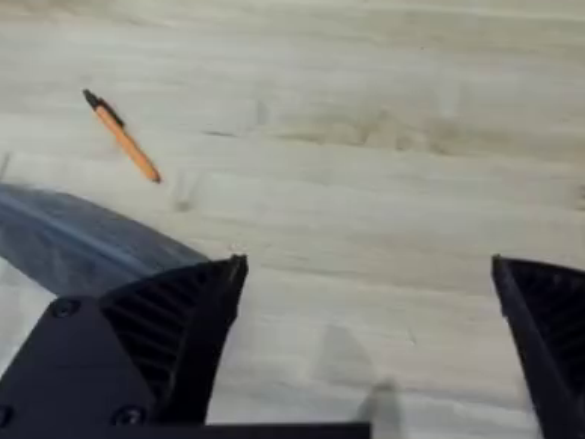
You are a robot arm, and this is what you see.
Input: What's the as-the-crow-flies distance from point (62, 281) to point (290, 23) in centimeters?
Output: 35.5 centimetres
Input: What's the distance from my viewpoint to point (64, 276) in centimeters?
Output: 48.4 centimetres
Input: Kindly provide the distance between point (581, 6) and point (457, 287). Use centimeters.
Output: 34.9 centimetres
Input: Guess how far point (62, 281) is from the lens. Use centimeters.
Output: 49.1 centimetres
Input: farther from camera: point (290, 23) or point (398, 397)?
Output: point (290, 23)
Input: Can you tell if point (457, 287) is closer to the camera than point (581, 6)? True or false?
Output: true
